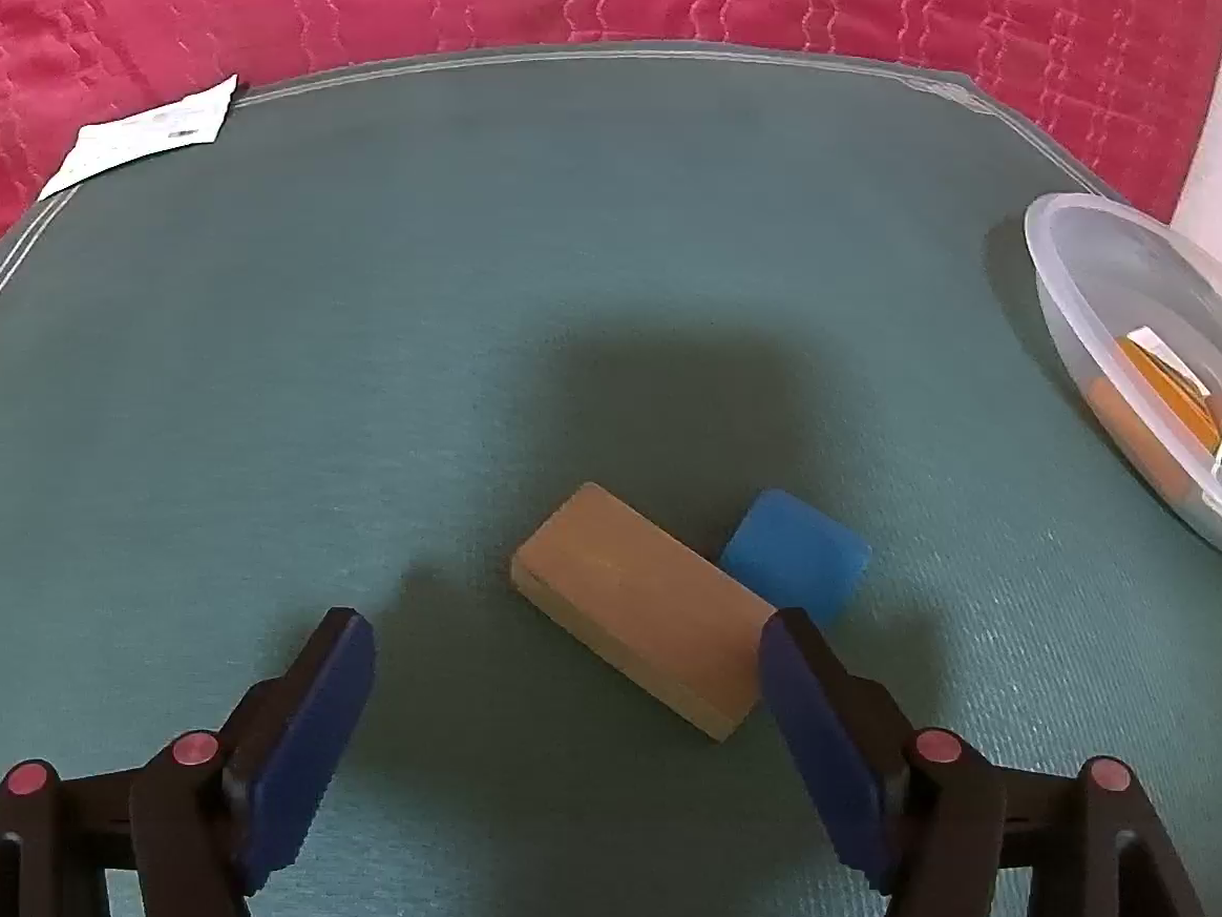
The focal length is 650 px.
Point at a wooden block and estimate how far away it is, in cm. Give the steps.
Pixel: (639, 598)
Endpoints: (610, 662), (690, 550)
Size in pixels = sqrt((690 - 610)^2 + (662 - 550)^2) = 138 px
Real size: about 2.9 cm
Distance from the camera = focal length * real size / size in pixels = 650 * 2.9 / 138 = 13.7 cm
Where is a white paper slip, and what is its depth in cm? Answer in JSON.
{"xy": [178, 124], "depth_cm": 34.7}
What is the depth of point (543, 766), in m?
0.12
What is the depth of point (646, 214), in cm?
25.3
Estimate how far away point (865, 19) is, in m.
0.43
